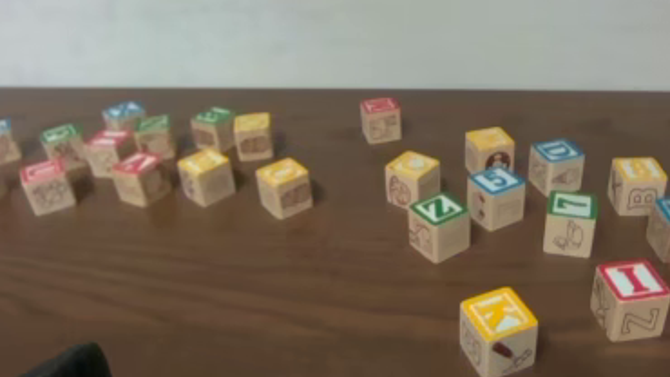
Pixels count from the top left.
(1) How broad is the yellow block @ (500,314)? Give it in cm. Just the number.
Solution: 3
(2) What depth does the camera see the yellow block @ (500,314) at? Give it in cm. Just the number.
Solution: 30
